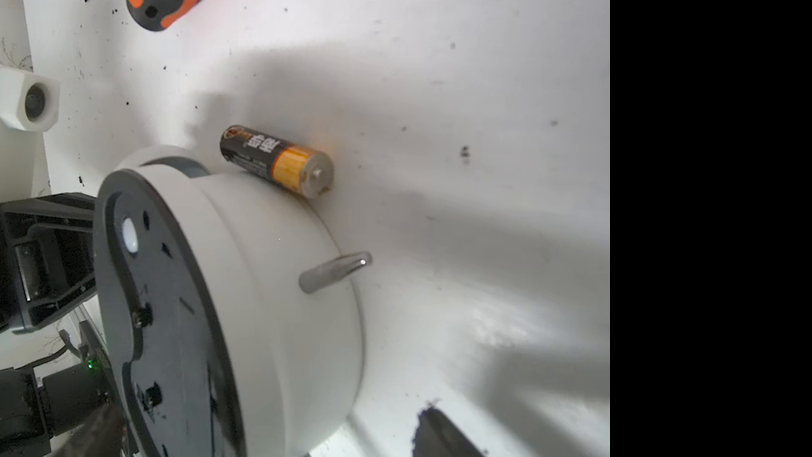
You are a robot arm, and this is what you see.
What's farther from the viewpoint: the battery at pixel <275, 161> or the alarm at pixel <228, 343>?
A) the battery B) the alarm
A) the battery
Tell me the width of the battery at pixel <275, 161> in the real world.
0.014 m
